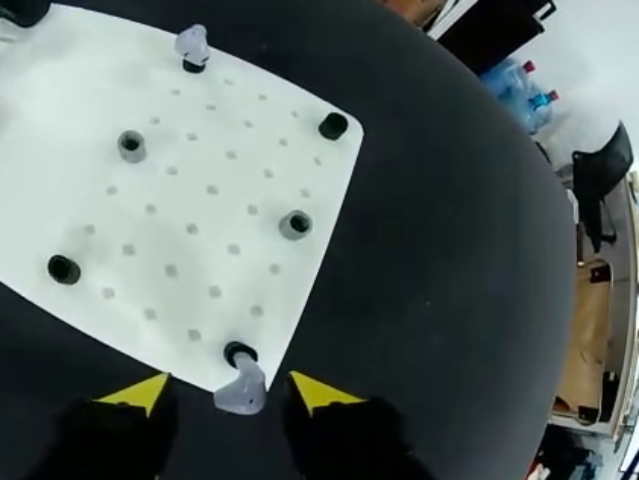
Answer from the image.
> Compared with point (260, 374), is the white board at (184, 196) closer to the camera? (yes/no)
No.
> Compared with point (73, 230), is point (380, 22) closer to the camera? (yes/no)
No.
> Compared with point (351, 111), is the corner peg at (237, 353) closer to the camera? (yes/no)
Yes.
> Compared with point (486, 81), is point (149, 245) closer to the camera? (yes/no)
Yes.
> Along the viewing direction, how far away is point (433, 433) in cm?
Approx. 17.5 cm.
